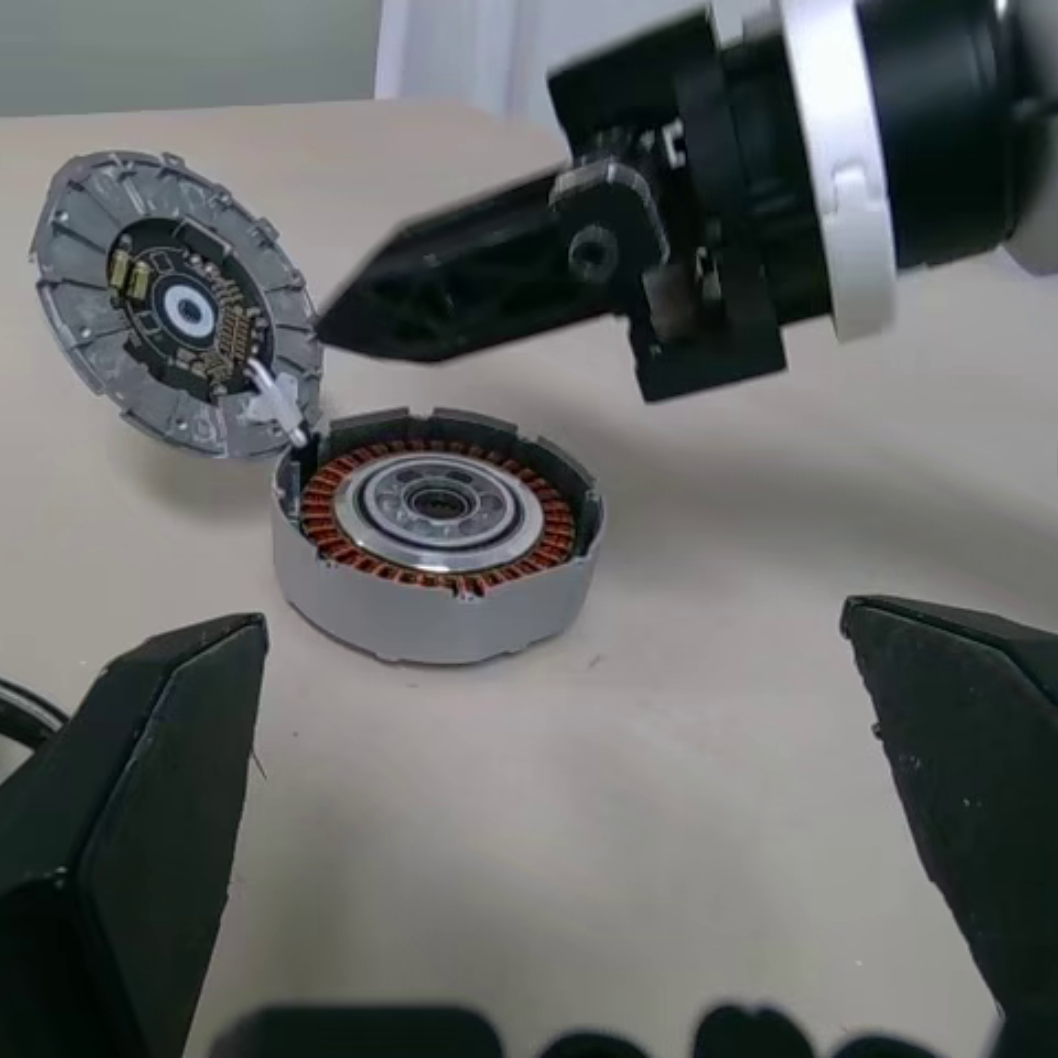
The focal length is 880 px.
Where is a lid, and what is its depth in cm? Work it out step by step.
Position in the image: (177, 307)
Edge pixels: (90, 154), (265, 456)
Size in the image = √((265 − 90)² + (456 − 154)²) = 349 px
Actual size ≈ 8.3 cm
Distance = focal length × actual size / size in the image = 880 × 8.3 / 349 = 20.9 cm
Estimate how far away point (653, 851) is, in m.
0.185
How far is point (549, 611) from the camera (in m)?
0.223
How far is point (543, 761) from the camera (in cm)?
20.0
